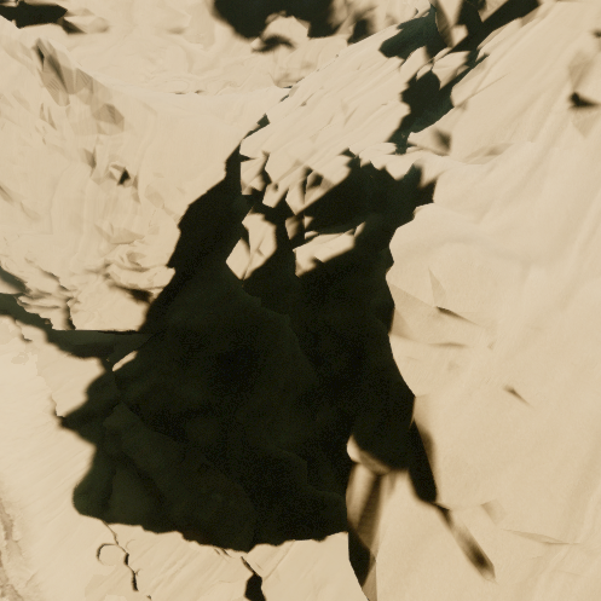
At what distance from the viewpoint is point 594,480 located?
225 inches

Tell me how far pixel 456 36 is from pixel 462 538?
1639 cm

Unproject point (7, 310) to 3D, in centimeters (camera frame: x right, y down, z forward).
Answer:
(-2027, 67, 2672)

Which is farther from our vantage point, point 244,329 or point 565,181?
point 244,329

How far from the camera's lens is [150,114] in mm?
18306

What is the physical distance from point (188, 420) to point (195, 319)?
4.81 meters

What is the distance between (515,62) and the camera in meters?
10.1

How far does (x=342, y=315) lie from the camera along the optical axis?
7843mm

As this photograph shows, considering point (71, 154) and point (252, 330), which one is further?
point (71, 154)

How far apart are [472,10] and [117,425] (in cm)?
2632

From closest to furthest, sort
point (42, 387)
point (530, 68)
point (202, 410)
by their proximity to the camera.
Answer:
1. point (530, 68)
2. point (202, 410)
3. point (42, 387)

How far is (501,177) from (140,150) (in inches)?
656

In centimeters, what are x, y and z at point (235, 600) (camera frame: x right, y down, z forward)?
(-324, 1491, 1915)

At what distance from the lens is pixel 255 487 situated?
1541 cm

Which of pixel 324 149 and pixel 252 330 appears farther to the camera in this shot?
pixel 252 330

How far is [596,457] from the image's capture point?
231 inches

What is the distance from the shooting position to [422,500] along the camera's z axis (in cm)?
575

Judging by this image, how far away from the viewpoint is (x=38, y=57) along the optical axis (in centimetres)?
1853

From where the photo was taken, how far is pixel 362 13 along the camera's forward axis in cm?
2639

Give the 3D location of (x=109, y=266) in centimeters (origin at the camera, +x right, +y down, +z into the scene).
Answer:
(-1038, -184, 2099)

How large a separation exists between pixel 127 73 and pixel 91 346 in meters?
17.8

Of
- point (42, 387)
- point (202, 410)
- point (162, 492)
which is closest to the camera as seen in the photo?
point (202, 410)

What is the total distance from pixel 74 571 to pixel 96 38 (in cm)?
2790
